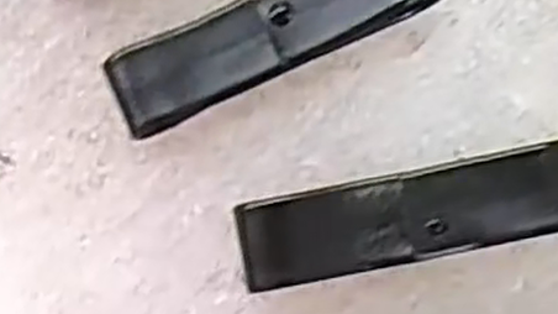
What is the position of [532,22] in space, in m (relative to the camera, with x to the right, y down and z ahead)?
(0.049, -0.026, 0.178)

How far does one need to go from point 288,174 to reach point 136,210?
30 millimetres

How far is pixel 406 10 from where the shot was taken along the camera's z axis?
17.4 centimetres

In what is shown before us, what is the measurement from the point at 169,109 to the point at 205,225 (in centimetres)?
2.3

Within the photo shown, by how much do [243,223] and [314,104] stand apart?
0.091 ft

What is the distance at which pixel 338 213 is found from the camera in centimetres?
16.9

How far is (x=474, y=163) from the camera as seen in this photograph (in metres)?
0.171

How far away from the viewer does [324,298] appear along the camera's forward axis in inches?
6.86

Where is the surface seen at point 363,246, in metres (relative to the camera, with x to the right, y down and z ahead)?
(0.015, 0.016, 0.168)

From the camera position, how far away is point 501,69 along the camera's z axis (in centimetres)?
17.7

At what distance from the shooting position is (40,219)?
17.8 cm

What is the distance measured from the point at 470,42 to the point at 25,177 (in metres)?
0.091

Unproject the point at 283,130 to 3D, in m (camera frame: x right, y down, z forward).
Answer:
(0.001, -0.005, 0.178)

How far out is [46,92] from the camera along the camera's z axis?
181 millimetres

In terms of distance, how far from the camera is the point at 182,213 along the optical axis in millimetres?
177

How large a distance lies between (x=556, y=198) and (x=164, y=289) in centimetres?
7.5

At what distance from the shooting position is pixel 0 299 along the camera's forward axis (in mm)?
177
